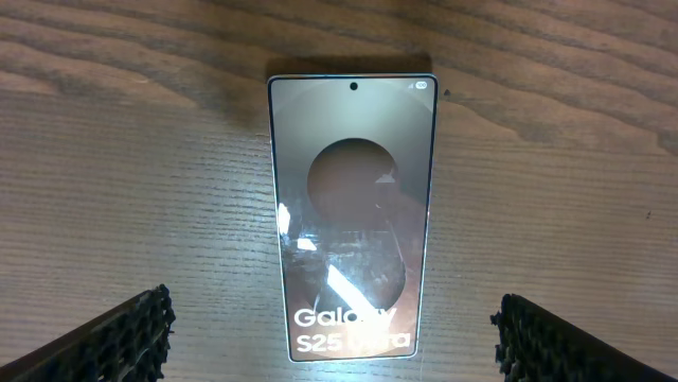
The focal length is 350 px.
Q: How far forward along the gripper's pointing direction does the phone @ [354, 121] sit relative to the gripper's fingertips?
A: About 8.5 centimetres.
